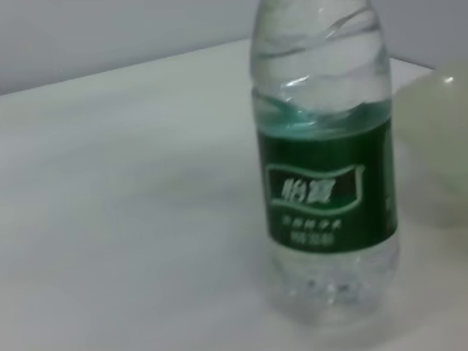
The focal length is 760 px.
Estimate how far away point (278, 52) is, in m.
0.33
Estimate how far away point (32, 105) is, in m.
0.80
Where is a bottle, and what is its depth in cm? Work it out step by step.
Position in the image: (319, 59)
Edge pixels: (254, 108), (390, 102)
Span in pixels = √((390 - 254)² + (108 - 102)²) = 136 px
Physical span ≈ 6.0 cm
Depth = focal length × physical span / span in pixels = 760 × 6.0 / 136 = 33.5 cm
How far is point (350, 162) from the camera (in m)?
0.33
